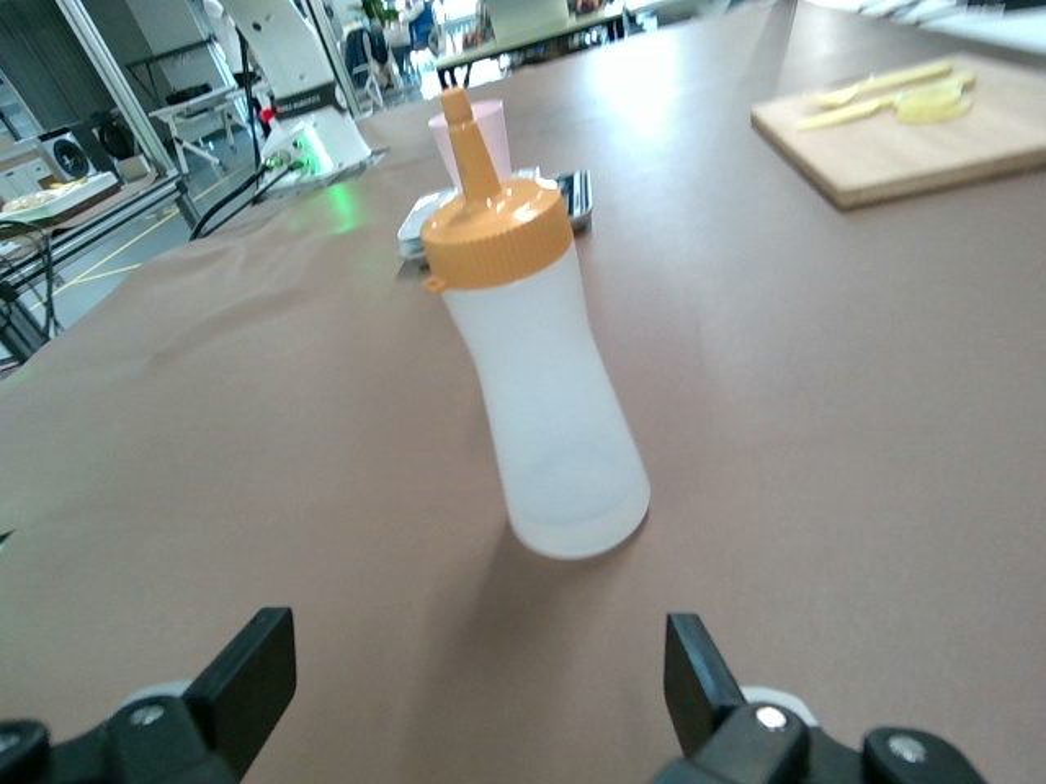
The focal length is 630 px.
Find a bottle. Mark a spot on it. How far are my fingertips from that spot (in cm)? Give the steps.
Where the fingertips would meet: pixel (485, 624), depth ≈ 16.4 cm
Bottle: pixel (499, 244), depth ≈ 20.7 cm
Forward = object depth − fingertip depth = 20.7 − 16.4 = 4.3 cm
Right of the fingertips ≈ 0.2 cm
Down from the fingertips ≈ -10.9 cm
Total distance = √(forward² + right² + down²) = √(4.3² + 0.2² + (-10.9)²) = 11.7 cm
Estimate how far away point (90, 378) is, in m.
0.639
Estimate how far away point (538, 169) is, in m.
0.849
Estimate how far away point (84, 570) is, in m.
0.377
